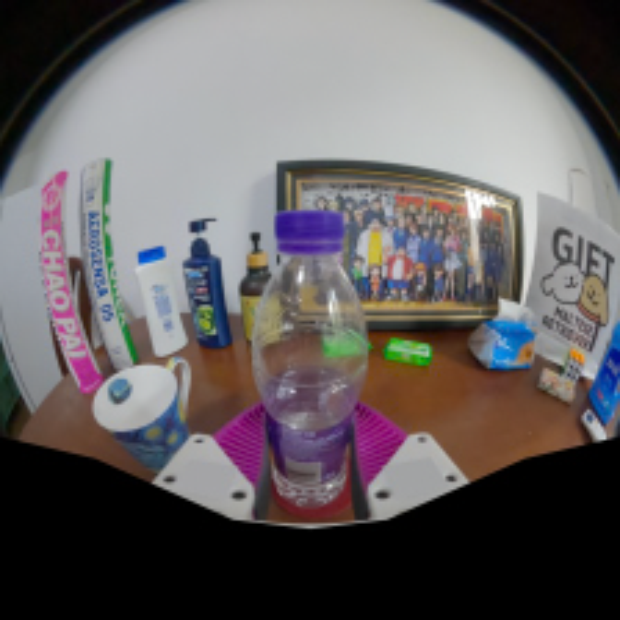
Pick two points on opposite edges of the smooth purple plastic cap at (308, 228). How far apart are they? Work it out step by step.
Physical span ≈ 1.6 cm
Edges: (308, 211), (308, 253)
Apparent span = 253 − 211 = 42 px
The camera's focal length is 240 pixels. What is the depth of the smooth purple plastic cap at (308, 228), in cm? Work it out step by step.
Depth = focal length × physical span ÷ apparent span = 240 × 1.6 ÷ 42 = 9.1 cm
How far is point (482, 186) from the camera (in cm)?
38.9
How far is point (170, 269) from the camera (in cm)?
38.5
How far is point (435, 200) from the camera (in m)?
0.423
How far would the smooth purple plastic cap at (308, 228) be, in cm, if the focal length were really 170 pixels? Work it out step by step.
Depth = focal length × physical span ÷ apparent span = 170 × 1.6 ÷ 42 = 6.5 cm
